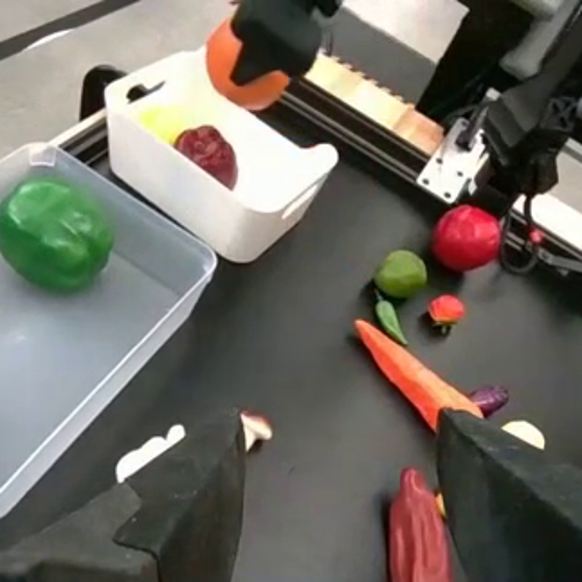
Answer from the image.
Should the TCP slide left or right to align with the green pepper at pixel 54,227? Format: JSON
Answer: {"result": "left"}
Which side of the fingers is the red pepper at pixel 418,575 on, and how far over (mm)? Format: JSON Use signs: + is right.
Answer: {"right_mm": 79}
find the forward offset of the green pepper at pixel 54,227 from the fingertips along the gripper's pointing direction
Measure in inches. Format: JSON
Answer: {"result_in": 13.3}
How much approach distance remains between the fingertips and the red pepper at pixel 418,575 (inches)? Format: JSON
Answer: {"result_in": 9.0}
